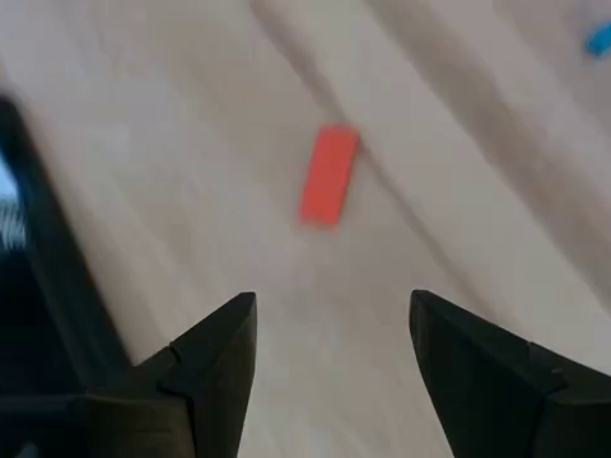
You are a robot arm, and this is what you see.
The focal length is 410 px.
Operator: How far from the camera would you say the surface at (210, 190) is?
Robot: about 0.222 metres
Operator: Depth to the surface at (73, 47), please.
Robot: about 0.241 metres
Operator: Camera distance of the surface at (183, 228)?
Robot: about 0.224 metres
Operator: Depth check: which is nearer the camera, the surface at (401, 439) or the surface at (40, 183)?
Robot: the surface at (401, 439)
